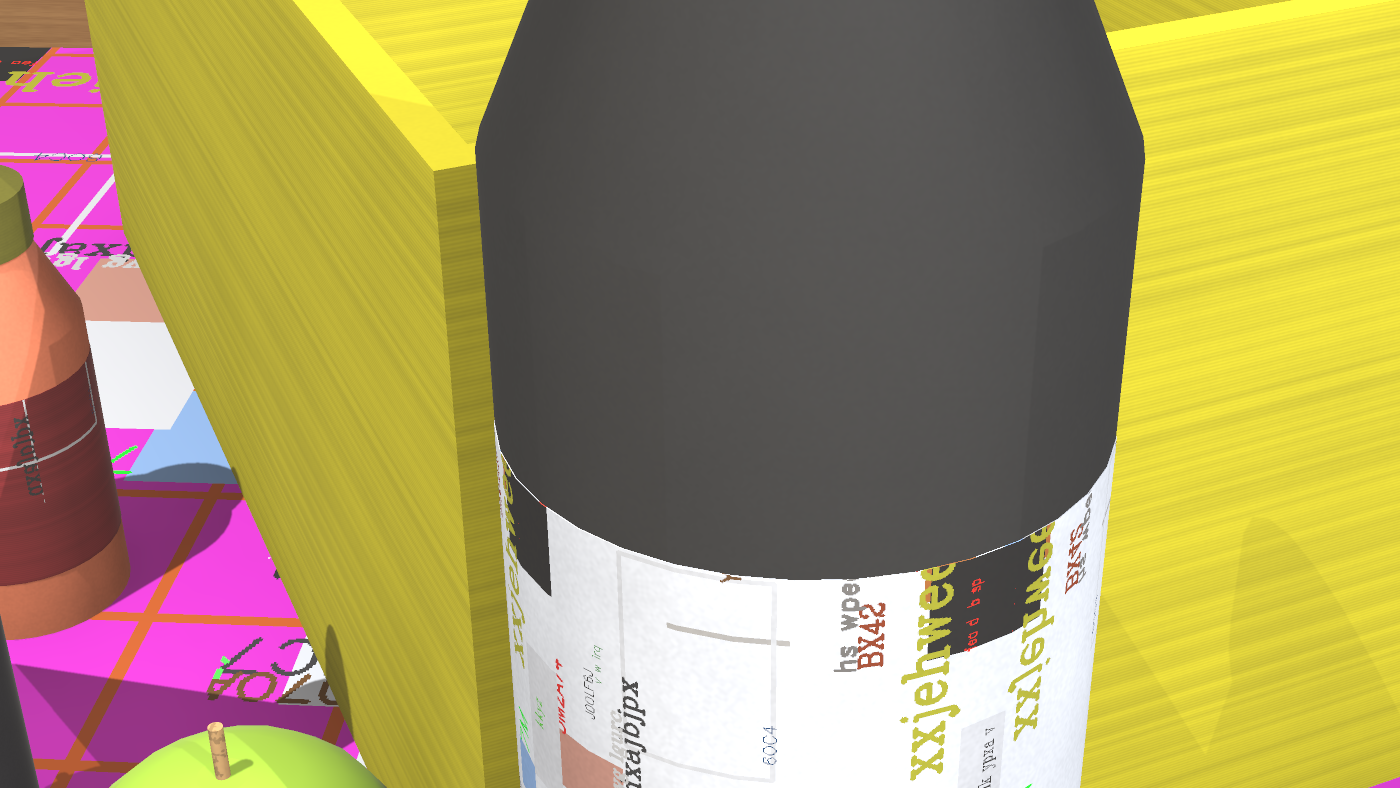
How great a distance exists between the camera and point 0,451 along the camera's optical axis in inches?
17.17

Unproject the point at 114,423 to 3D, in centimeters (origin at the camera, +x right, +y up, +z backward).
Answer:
(-15.8, -0.8, -54.4)

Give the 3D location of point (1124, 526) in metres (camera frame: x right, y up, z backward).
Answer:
(0.073, -0.023, -0.346)

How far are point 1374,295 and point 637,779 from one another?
0.17 meters

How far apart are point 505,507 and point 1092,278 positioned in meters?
0.08

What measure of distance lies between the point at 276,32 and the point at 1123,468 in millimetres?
161

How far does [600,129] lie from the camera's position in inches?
8.05

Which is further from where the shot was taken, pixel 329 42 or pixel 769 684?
pixel 329 42

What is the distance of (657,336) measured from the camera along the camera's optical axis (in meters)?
0.21

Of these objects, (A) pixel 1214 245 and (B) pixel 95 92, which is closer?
(A) pixel 1214 245

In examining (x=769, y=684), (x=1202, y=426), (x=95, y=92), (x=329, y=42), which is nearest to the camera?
(x=769, y=684)

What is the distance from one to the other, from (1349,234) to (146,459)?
32.0 centimetres

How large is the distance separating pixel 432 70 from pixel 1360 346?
1.258 ft

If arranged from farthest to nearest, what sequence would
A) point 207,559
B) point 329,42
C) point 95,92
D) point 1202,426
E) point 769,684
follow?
point 95,92 → point 207,559 → point 1202,426 → point 329,42 → point 769,684

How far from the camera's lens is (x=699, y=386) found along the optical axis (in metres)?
0.21

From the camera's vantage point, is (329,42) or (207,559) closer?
(329,42)

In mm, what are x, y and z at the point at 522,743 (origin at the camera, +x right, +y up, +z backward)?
(-23, -45, -261)

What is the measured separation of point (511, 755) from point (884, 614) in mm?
111

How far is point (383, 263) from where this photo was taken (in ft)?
0.99

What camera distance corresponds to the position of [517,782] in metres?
0.32

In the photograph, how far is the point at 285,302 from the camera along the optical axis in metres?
0.39

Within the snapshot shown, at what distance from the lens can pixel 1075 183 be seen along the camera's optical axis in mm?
207

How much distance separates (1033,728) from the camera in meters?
0.24
